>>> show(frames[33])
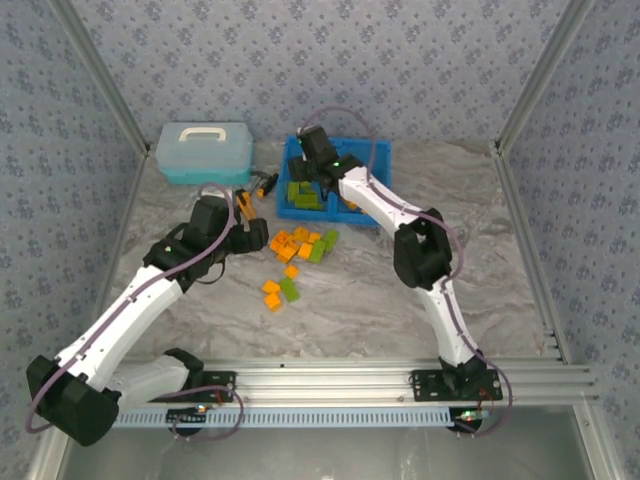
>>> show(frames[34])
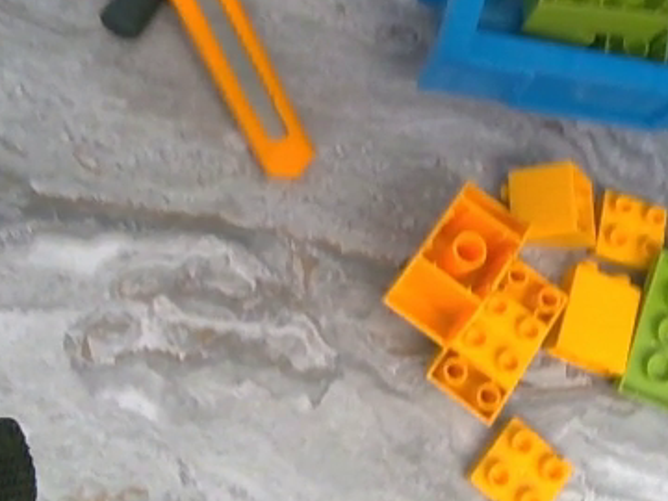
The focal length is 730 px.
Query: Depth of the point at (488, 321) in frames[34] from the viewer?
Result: 293 mm.
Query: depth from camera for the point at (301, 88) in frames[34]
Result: 330 mm.
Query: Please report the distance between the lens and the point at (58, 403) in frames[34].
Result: 283 mm.
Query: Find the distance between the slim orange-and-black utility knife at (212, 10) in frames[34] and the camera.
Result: 314 mm.
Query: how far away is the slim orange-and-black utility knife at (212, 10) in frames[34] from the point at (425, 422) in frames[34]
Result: 197 mm.
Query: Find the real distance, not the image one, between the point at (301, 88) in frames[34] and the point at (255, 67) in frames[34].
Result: 25 mm.
